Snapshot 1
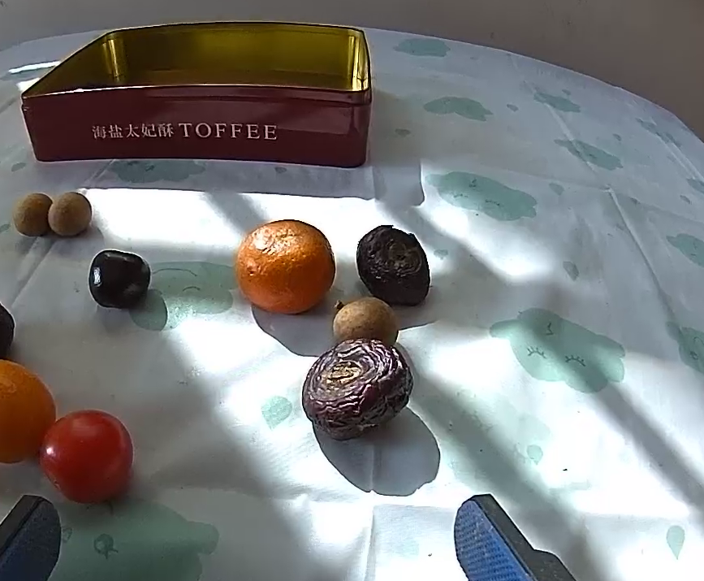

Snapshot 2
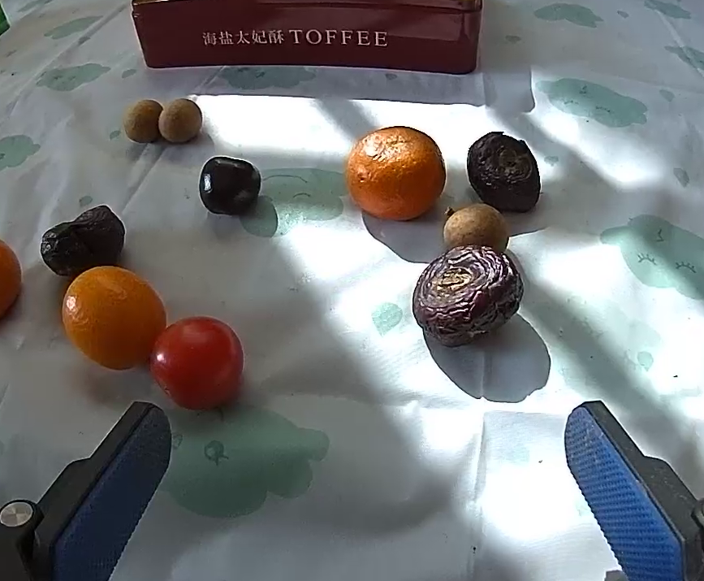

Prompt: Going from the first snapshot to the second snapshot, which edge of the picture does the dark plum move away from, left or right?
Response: left

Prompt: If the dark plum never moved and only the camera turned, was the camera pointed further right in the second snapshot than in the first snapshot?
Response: no

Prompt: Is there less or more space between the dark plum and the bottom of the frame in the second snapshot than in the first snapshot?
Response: more

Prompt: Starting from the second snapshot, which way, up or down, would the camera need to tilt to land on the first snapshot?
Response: up

